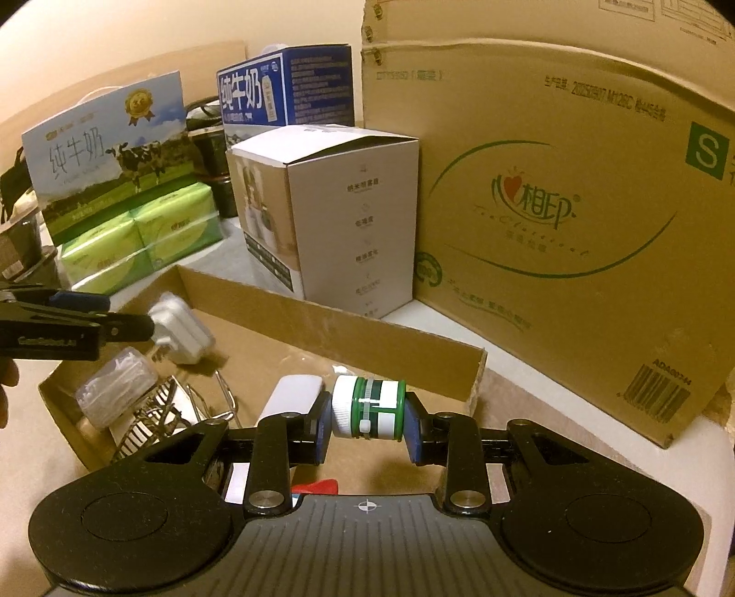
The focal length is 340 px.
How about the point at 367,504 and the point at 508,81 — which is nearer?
the point at 367,504

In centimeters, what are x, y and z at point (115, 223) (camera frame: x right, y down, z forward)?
(-38.0, -14.3, 40.3)

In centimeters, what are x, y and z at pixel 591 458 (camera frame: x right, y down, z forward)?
(5.3, 3.3, 6.3)

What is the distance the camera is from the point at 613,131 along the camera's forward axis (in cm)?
15.3

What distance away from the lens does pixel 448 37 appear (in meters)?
0.20

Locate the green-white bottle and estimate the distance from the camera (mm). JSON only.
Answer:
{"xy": [369, 407], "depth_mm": 126}

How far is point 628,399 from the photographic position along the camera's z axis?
0.23 m

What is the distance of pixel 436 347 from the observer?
0.25 metres

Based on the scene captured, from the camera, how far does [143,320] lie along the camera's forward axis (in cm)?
19.5

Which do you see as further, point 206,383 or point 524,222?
point 206,383

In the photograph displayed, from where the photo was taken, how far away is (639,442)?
22.3 centimetres

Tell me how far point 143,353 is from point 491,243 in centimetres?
37.6

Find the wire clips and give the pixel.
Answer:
(152,423)

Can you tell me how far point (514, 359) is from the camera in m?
0.32

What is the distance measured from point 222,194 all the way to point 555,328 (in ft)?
1.82

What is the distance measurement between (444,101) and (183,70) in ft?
5.39

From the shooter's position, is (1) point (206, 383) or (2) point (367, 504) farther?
(1) point (206, 383)

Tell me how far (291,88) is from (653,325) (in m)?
0.40

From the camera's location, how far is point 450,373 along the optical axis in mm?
262
